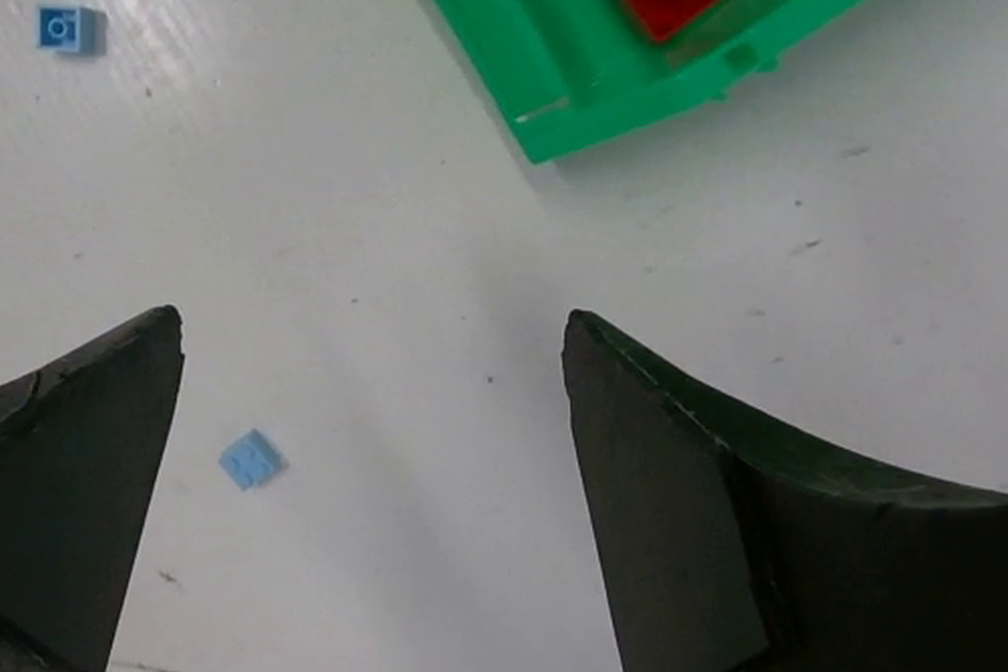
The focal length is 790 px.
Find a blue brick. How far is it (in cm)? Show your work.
Pixel: (249, 458)
Endpoints: (235, 441), (266, 480)
Span in the image = √((266 - 235)² + (480 - 441)²) = 50 px
Actual span ≈ 1.9 cm
Distance = focal length × actual span / span in the image = 790 × 1.9 / 50 = 30.0 cm
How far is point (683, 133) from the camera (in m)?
0.276
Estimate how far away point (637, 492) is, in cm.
10.1
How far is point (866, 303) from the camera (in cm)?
28.2
